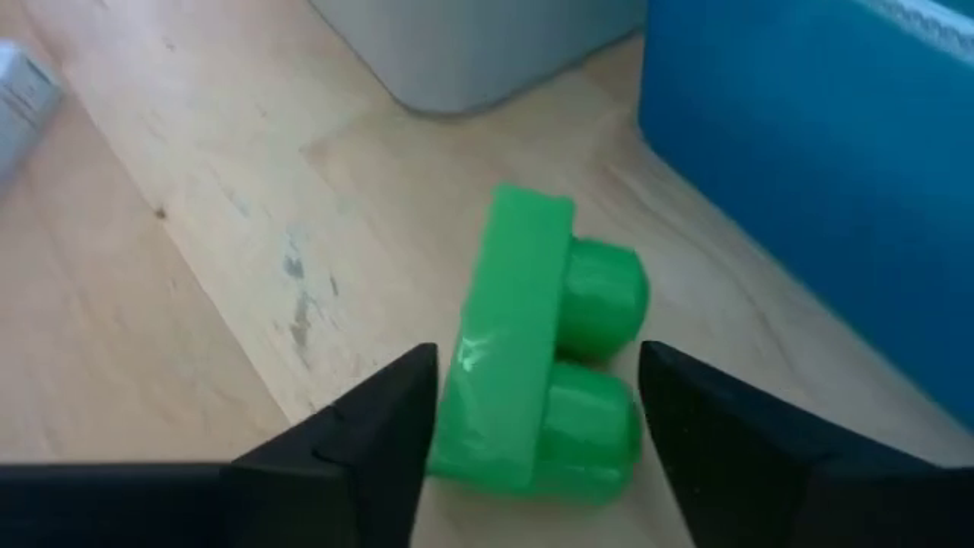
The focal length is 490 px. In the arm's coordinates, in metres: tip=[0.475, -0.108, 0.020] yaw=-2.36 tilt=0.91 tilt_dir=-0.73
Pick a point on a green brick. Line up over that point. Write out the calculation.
Green brick: pixel (531, 373)
Spot straight below the gripper: (538, 359)
Error right in the picture ≈ -0.001 m
Error up in the picture ≈ -0.008 m
Picture right, in the arm's axes = (cos(yaw), sin(yaw)) = (cos(-2.36), sin(-2.36)) = (-0.710, -0.704)
Picture up, in the arm's axes = (-sin(yaw), cos(yaw)) = (0.704, -0.710)
Move = error right × picture right + error up × picture up = -0.001 × (-0.710, -0.704) + (-0.008) × (0.704, -0.710) = (-0.005, 0.006) m
Target = tip + move = (0.475, -0.108) + (-0.005, 0.006) = (0.470, -0.102) m
Distance to move = √((-0.005)² + 0.006²) = 0.008 m
Lined up already (within 0.02 m)? 0.008 < 0.02, so yes
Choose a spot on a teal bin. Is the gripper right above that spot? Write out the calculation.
Teal bin: pixel (824, 168)
Spot straight below the gripper: (538, 359)
Error right in the picture ≈ 0.063 m
Error up in the picture ≈ 0.033 m
Picture right, in the arm's axes = (cos(yaw), sin(yaw)) = (cos(-2.36), sin(-2.36)) = (-0.710, -0.704)
Picture up, in the arm's axes = (-sin(yaw), cos(yaw)) = (0.704, -0.710)
Move = error right × picture right + error up × picture up = 0.063 × (-0.710, -0.704) + 0.033 × (0.704, -0.710) = (-0.021, -0.068) m
Target = tip + move = (0.475, -0.108) + (-0.021, -0.068) = (0.454, -0.176) m
Distance to move = √((-0.021)² + (-0.068)²) = 0.071 m
Lined up (within 0.02 m)? 0.071 ≥ 0.02, so no
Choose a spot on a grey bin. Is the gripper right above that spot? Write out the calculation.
Grey bin: pixel (474, 44)
Spot straight below the gripper: (538, 359)
Error right in the picture ≈ -0.014 m
Error up in the picture ≈ 0.094 m
Picture right, in the arm's axes = (cos(yaw), sin(yaw)) = (cos(-2.36), sin(-2.36)) = (-0.710, -0.704)
Picture up, in the arm's axes = (-sin(yaw), cos(yaw)) = (0.704, -0.710)
Move = error right × picture right + error up × picture up = -0.014 × (-0.710, -0.704) + 0.094 × (0.704, -0.710) = (0.076, -0.057) m
Target = tip + move = (0.475, -0.108) + (0.076, -0.057) = (0.551, -0.165) m
Distance to move = √(0.076² + (-0.057)²) = 0.095 m
Lined up (within 0.02 m)? 0.095 ≥ 0.02, so no
